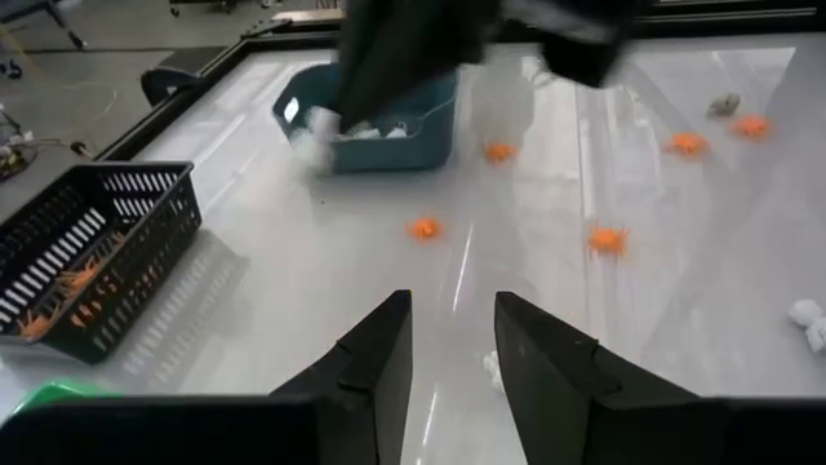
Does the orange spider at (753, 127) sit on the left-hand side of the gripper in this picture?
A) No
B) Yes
A
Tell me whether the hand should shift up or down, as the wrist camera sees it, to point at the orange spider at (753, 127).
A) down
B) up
B
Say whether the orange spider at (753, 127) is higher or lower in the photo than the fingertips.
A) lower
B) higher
B
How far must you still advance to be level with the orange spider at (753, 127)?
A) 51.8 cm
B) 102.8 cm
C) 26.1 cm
C
